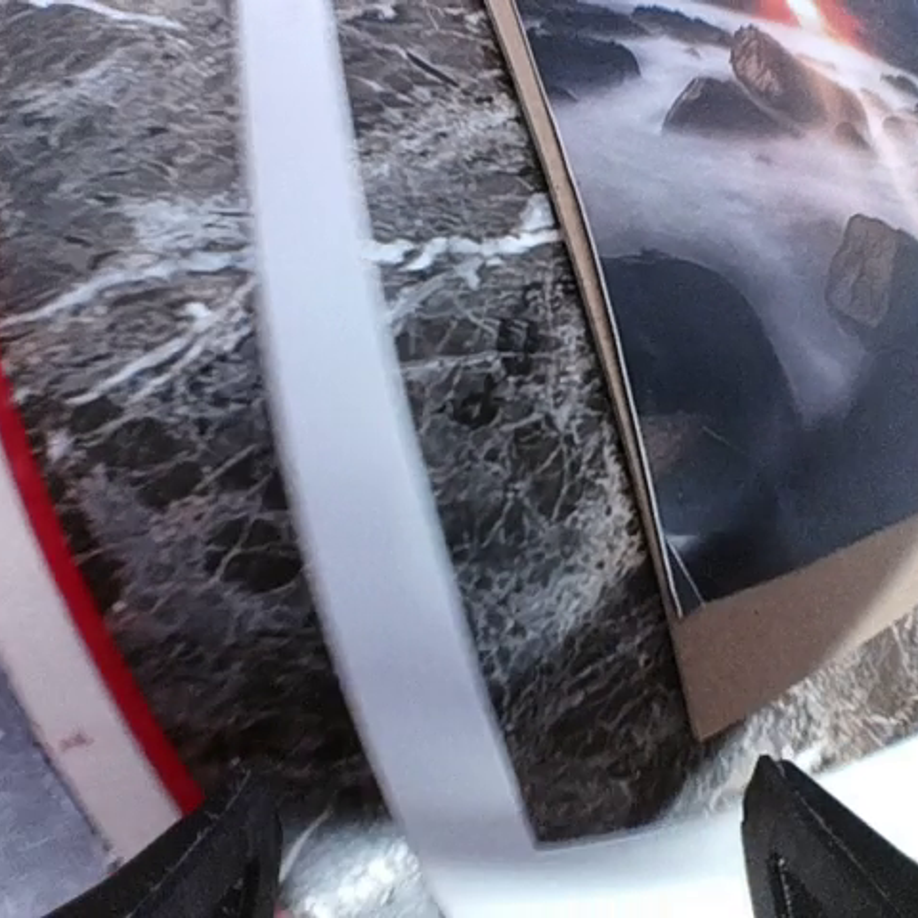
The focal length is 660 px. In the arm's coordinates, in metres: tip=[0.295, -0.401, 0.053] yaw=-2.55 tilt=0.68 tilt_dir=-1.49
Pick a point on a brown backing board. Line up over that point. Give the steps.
Brown backing board: at (754, 641)
Where the gripper would land: (444, 749)
Gap right in the picture ≈ 0.080 m
Gap up in the picture ≈ 0.017 m
Picture right, in the arm's axes = (cos(yaw), sin(yaw)) = (cos(-2.55), sin(-2.55)) = (-0.830, -0.558)
Picture up, in the arm's axes = (-sin(yaw), cos(yaw)) = (0.558, -0.830)
Move = gap right × picture right + gap up × picture up = 0.080 × (-0.830, -0.558) + 0.017 × (0.558, -0.830) = (-0.057, -0.059) m
Target = tip + move = (0.295, -0.401) + (-0.057, -0.059) = (0.238, -0.460) m
Distance to move = √((-0.057)² + (-0.059)²) = 0.082 m
Lined up before moving (within 0.02 m)? 0.082 ≥ 0.02, so no
